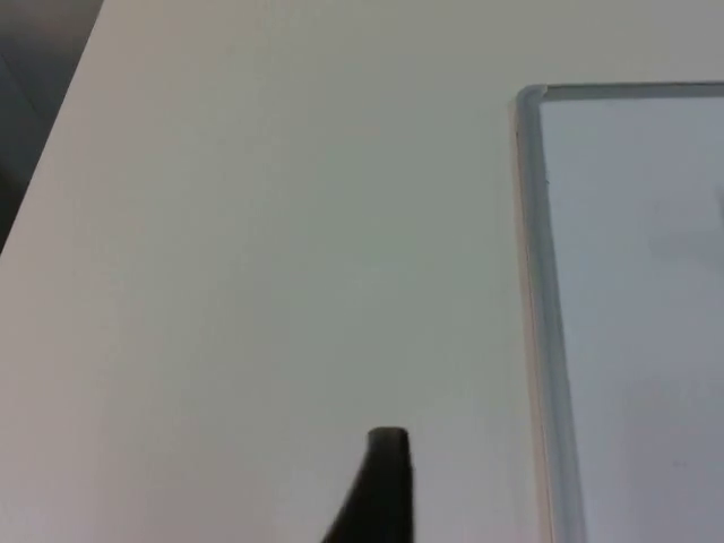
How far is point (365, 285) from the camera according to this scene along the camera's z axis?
0.459 m

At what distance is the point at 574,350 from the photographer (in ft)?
1.382

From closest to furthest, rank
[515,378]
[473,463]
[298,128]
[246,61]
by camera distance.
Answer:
[473,463]
[515,378]
[298,128]
[246,61]

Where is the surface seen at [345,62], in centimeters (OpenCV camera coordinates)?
(-1.8, -18.6, 58.7)

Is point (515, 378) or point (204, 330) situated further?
point (204, 330)

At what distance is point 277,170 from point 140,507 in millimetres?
257

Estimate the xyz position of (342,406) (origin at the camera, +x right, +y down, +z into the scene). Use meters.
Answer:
(-0.015, 0.073, 0.411)

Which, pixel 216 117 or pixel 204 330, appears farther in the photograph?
pixel 216 117

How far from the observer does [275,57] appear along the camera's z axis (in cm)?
59.7

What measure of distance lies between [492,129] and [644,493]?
28.4 cm

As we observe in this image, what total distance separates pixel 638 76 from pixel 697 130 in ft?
0.227

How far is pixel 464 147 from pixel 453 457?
24.1cm

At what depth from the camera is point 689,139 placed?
0.509 m

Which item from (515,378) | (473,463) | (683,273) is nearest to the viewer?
(473,463)

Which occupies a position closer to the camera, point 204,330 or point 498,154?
point 204,330

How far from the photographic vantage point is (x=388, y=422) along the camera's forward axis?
0.404m

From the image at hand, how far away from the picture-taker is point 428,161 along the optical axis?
1.698 ft

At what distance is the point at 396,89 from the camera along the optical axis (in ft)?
1.850

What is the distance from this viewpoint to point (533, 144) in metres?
0.518

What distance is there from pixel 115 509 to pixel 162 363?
0.090 m

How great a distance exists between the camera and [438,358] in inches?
16.75

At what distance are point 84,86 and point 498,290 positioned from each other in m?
0.391

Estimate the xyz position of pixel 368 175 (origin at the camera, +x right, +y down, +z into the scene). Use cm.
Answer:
(0.1, -8.0, 51.4)
